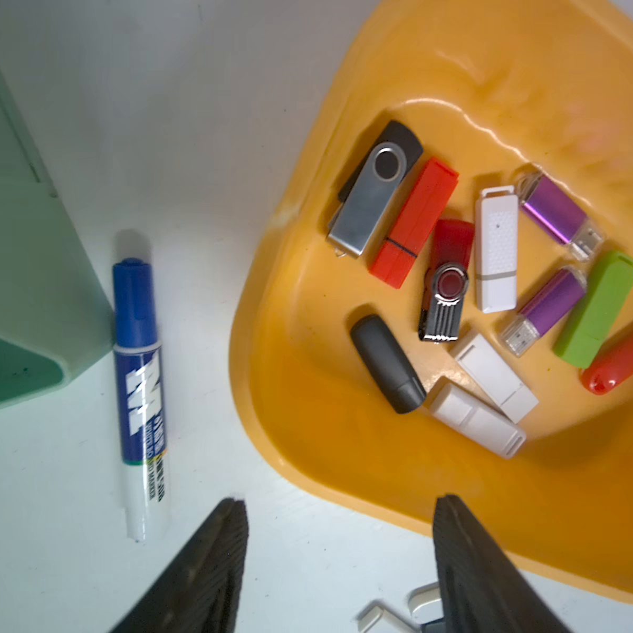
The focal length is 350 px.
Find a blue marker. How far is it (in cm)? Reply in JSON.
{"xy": [136, 350], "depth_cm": 14.8}
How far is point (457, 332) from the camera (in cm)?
16.5
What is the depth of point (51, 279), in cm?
12.8
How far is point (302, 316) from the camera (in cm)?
16.7
